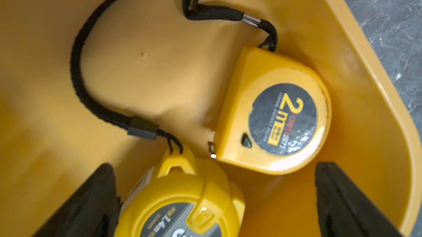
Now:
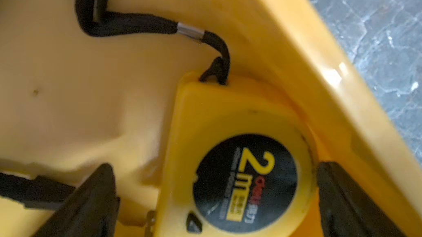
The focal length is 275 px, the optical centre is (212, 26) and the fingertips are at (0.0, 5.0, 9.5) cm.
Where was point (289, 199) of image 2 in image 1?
[309, 135]
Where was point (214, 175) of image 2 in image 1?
[263, 109]
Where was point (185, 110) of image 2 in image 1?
[248, 65]
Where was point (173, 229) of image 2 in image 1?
[233, 143]
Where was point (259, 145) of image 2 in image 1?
[294, 92]
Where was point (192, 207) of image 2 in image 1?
[246, 130]
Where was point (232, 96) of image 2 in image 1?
[279, 58]
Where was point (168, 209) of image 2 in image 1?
[230, 129]
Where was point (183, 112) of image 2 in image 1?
[247, 66]
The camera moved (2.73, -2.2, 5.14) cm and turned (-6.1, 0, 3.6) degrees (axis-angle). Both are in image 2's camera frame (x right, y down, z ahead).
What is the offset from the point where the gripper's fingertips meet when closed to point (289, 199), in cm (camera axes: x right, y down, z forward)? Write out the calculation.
In image 1: (309, 135)
Lens distortion: small
Without the rotation = (309, 135) rotated by (6.1, 0, -3.6) degrees = (311, 96)
Disparity in y = 96 − 199 = -103 px
Pixels from centre = 96 − 26 = 70 px
Depth = (focal length × move down − pixels from centre × move ahead) / disparity = (275 × (-2.2) − 70 × 5.14) / (-103) = (-605 − 359.8) / (-103) = -964.8 / (-103) = 9.4 cm
Right of the camera ≈ 2.6 cm
Down from the camera ≈ 5.5 cm
Offset = (right, down, depth) − fingertips = (2.6, 5.5, 9.4) − (0.0, 5.0, 9.5) = (2.6, 0.5, -0.1) cm
Is that point where the fingertips would close? maybe
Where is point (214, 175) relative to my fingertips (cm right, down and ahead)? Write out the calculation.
In image 1: (263, 109)
Lens distortion: small
Without the rotation = (263, 109) rotated by (6.1, 0, -3.6) degrees = (266, 75)
Disparity in y = 75 − 175 = -100 px
Pixels from centre = 75 − 26 = 49 px
Depth = (focal length × move down − pixels from centre × move ahead) / disparity = (275 × (-2.2) − 49 × 5.14) / (-100) = (-605 − 251.86) / (-100) = -856.86 / (-100) = 8.6 cm
Right of the camera ≈ 0.1 cm
Down from the camera ≈ 4.3 cm
Offset = (right, down, depth) − fingertips = (0.1, 4.3, 8.6) − (0.0, 5.0, 9.5) = (0.1, -0.7, -0.9) cm
Is that point where the fingertips would close? maybe
